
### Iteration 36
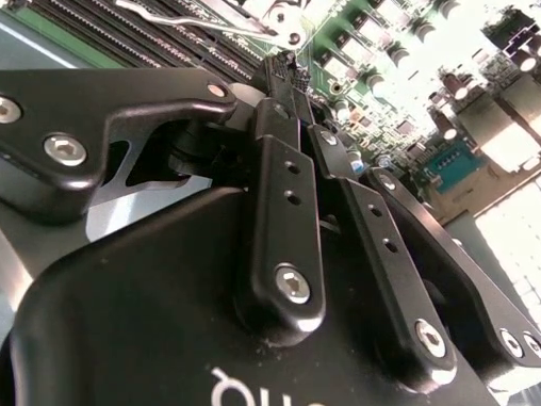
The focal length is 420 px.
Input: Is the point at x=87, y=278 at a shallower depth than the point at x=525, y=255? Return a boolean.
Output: true

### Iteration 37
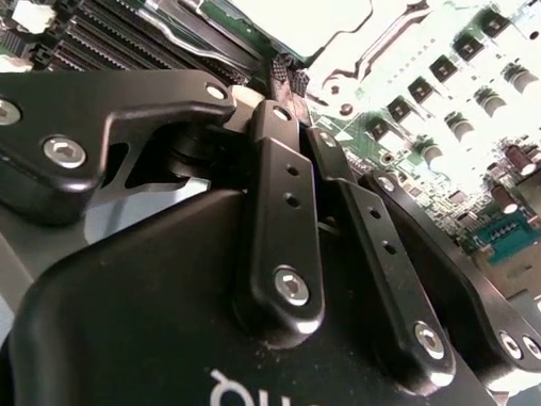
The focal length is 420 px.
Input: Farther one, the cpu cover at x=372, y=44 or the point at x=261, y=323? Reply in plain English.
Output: The cpu cover at x=372, y=44 sits farther back.
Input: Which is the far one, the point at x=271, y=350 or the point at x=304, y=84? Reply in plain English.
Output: The point at x=304, y=84 is further away.
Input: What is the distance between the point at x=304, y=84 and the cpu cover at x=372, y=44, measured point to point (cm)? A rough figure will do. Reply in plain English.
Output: About 3cm apart.
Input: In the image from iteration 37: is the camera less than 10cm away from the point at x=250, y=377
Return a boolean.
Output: true
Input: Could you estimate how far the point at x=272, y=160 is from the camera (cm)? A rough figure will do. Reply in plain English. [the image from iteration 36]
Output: Close to 10cm.
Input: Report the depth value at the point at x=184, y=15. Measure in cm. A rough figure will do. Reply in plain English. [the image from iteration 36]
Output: The point at x=184, y=15 sits about 17cm away.
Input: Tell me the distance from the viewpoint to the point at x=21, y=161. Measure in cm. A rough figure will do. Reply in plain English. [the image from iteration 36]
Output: 7cm, roughly.
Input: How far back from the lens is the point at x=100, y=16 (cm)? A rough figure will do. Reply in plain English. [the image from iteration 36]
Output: Roughly 16cm.
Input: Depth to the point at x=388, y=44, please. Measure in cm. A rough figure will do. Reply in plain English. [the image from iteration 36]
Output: The depth is 18cm.
